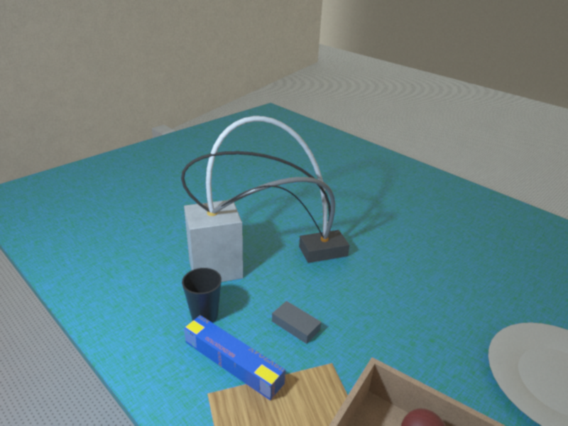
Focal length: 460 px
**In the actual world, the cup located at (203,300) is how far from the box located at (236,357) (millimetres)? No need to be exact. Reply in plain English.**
Roughly 126 mm.

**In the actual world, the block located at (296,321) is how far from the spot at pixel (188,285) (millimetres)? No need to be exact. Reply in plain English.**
Roughly 221 mm.

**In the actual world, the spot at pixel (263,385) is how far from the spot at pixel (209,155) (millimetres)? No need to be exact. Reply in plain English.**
Roughly 434 mm.

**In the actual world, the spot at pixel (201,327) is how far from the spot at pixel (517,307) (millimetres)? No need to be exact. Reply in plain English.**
Roughly 662 mm.

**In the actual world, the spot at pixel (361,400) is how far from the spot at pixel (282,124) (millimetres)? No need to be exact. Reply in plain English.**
Roughly 536 mm.

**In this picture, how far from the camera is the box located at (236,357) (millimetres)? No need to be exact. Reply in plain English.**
Close to 783 mm.

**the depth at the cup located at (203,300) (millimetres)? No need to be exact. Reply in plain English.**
Around 846 mm.

